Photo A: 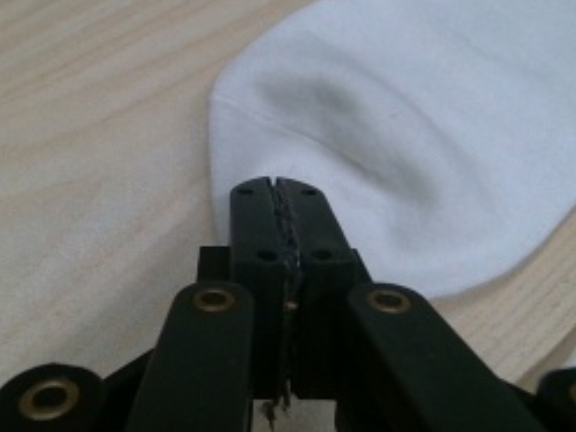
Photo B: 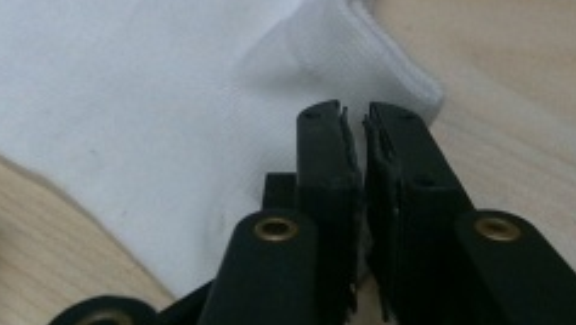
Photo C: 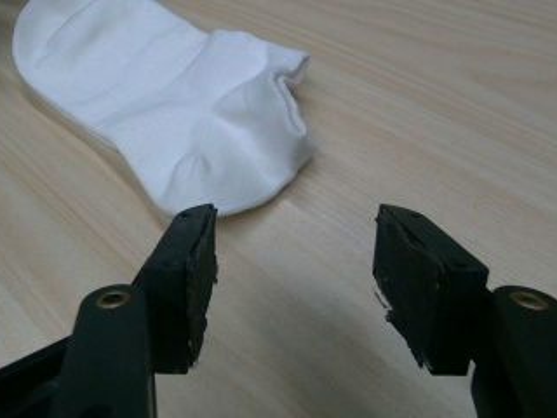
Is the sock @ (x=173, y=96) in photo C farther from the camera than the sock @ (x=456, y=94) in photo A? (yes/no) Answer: yes
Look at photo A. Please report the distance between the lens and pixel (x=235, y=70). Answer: about 123 millimeters
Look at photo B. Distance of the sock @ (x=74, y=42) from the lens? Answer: about 131 millimeters
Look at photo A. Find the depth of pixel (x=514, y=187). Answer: about 132 millimeters
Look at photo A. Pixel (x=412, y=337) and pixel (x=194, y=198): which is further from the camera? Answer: pixel (x=194, y=198)
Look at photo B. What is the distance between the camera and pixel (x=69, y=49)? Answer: about 129 millimeters
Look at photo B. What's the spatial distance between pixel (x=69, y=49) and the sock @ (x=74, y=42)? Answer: about 3 millimeters
